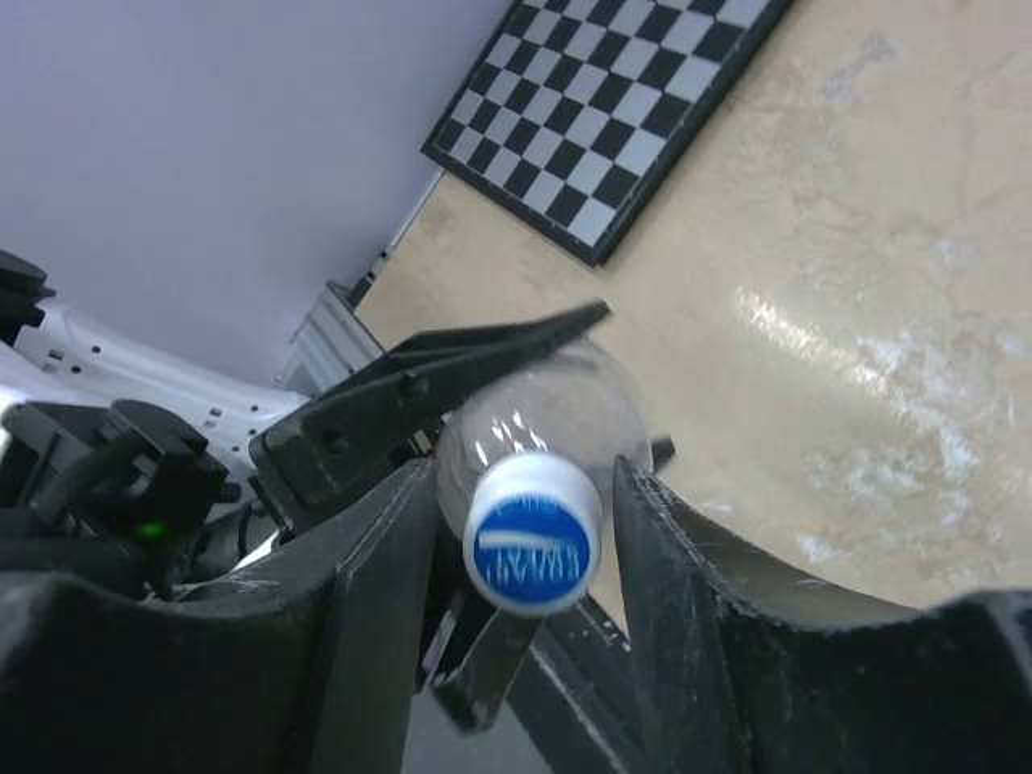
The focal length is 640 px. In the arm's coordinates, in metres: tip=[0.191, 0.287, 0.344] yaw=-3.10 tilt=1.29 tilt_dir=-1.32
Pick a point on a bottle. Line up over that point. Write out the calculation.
Bottle: pixel (513, 511)
Going straight down, the gripper lands at: (835, 566)
Offset right in the picture ~ 0.008 m (as if seen from straight overhead; perspective puts the point's pixel left of the landing spot)
Offset up in the picture ~ -0.012 m (as if seen from straight overhead; perspective puts the point's pixel above the landing spot)
Picture right, in the arm's axes = (cos(yaw), sin(yaw)) = (cos(-3.10), sin(-3.10)) = (-0.999, -0.042)
Picture up, in the arm's axes = (-sin(yaw), cos(yaw)) = (0.042, -0.999)
Move = offset right * picture right + offset up * picture up = 0.008 * (-0.999, -0.042) + (-0.012) * (0.042, -0.999) = (-0.008, 0.012) m
Goal = tip + move = (0.191, 0.287) + (-0.008, 0.012) = (0.183, 0.299) m
Distance to move = sqrt((-0.008)**2 + 0.012**2) = 0.014 m
Already lined up (within 0.02 m)? 0.014 < 0.02, so yes
